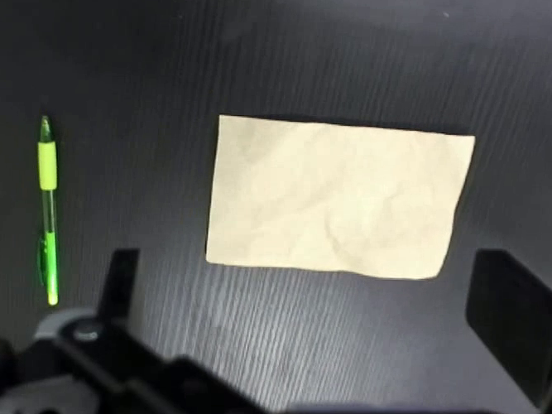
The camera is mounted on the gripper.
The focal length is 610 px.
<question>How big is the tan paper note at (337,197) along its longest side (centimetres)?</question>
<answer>Approx. 16.9 cm</answer>
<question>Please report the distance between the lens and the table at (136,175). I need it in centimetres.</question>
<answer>Approx. 41.4 cm</answer>
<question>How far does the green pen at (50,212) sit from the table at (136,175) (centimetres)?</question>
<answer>Approx. 6.6 cm</answer>
